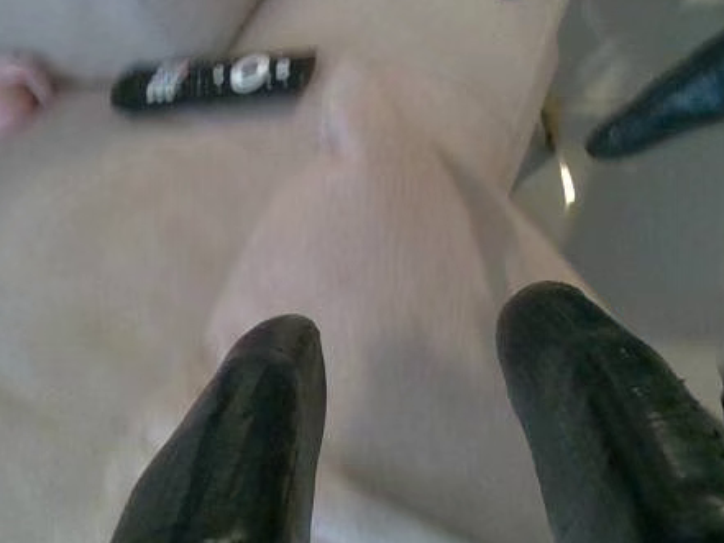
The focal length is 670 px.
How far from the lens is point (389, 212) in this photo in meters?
0.233

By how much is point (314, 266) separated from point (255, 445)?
6.16 inches

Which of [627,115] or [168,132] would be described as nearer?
[627,115]

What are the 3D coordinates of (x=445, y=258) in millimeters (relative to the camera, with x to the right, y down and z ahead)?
(29, -4, 237)

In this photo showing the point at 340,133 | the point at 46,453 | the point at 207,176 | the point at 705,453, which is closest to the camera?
the point at 705,453

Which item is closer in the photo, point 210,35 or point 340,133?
point 340,133

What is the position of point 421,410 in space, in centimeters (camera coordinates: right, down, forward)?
(1.8, 4.4, 20.9)

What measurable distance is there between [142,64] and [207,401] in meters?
0.496

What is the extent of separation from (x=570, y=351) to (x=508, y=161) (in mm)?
377

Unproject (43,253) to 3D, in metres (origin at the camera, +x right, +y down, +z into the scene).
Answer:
(-0.216, -0.012, 0.448)

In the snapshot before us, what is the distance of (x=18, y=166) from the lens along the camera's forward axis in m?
0.519

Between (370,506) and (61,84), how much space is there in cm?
51.6

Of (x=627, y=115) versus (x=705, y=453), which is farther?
(x=627, y=115)

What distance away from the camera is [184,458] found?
0.218 feet

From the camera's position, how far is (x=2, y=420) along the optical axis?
0.380 meters

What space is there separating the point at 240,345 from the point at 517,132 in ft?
1.324

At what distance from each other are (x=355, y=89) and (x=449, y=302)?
0.088 metres

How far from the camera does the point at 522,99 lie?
463 millimetres

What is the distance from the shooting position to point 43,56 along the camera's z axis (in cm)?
55.6

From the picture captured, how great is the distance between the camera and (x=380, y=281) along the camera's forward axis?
22.2cm

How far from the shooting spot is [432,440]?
20.6 cm

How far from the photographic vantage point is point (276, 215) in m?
0.238

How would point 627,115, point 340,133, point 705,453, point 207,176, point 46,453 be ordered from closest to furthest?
point 705,453, point 627,115, point 340,133, point 46,453, point 207,176
